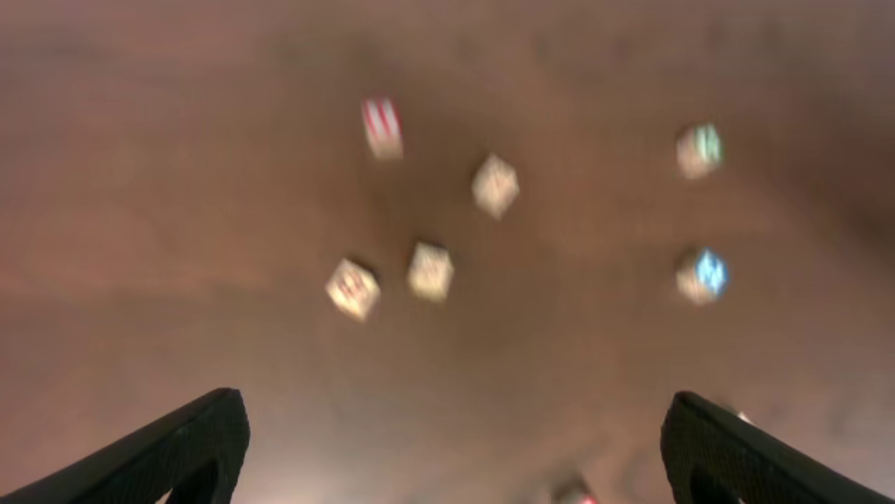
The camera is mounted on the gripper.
The approach-axis offset between the TCP and the white block seen at (495, 184) is 35 centimetres.
To center on the white block seen at (495, 184), the arm must translate right.
